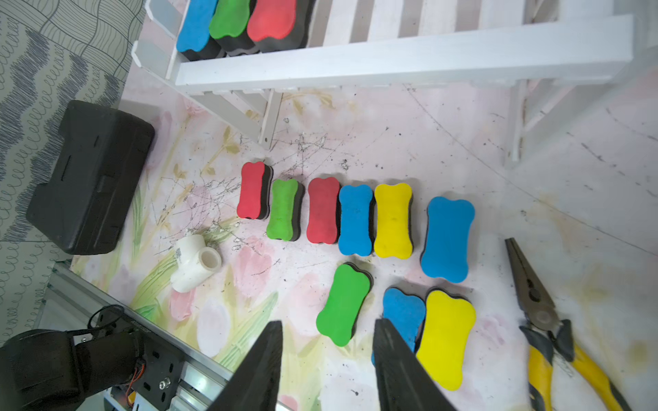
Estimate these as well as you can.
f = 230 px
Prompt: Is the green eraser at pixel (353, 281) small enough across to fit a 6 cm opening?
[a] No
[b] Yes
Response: [b] Yes

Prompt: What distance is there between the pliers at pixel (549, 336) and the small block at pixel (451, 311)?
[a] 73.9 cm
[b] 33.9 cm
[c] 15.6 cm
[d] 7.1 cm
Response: [d] 7.1 cm

